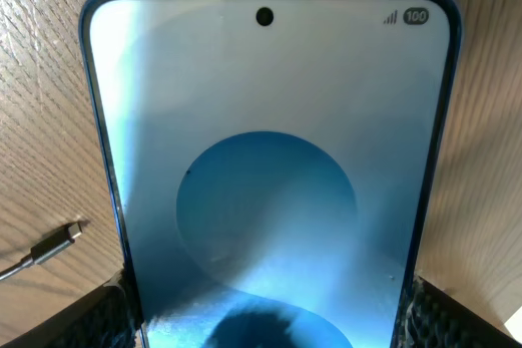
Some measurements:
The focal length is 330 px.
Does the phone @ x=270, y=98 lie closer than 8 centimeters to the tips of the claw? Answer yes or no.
Yes

